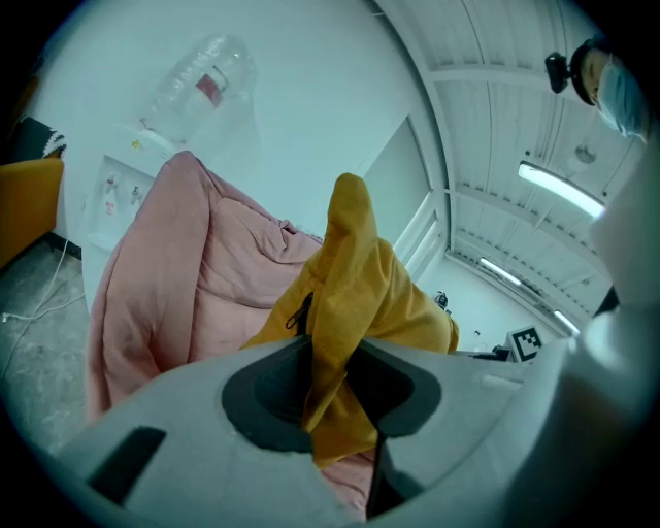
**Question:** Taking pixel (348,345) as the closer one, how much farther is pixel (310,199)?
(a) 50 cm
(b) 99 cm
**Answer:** (b) 99 cm

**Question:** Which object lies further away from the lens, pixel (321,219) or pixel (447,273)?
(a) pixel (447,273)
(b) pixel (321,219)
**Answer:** (a) pixel (447,273)

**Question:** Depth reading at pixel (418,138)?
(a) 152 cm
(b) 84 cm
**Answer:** (a) 152 cm

